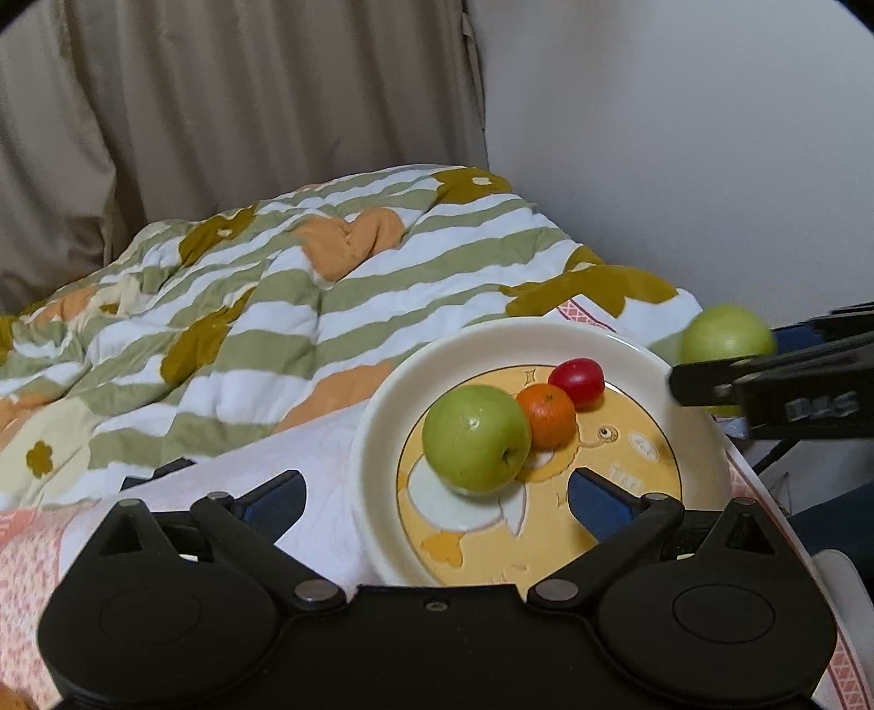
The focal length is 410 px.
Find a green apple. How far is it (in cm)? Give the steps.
Location: (474, 432)
Edge pixels: (422, 439), (530, 439)
Size in the image = 530 - 422 = 108 px
Actual size ~ 5.3 cm
Depth = focal length * actual size / size in the image = 410 * 5.3 / 108 = 20.1 cm
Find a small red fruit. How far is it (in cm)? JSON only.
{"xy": [580, 378], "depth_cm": 23.0}
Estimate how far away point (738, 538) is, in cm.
7.7
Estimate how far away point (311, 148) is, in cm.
106.4
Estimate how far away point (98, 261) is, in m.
0.91
